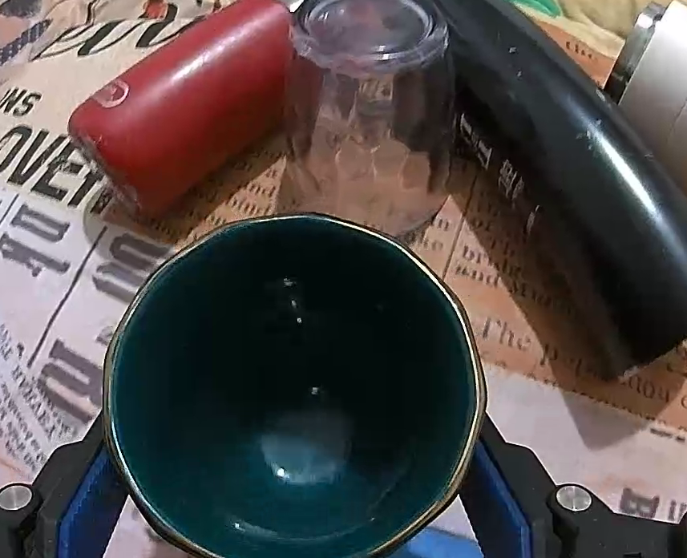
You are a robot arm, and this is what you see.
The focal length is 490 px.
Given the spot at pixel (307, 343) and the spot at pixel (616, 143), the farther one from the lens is the spot at pixel (616, 143).
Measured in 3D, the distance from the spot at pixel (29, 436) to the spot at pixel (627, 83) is 28.8 cm.
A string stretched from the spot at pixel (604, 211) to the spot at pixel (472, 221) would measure 6.8 cm.
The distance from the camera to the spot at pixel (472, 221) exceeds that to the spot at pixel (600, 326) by 5.3 cm.
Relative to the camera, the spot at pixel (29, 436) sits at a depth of 16.7 cm.
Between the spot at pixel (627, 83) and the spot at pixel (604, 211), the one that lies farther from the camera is the spot at pixel (627, 83).
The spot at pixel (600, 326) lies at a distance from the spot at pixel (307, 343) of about 10.1 cm.
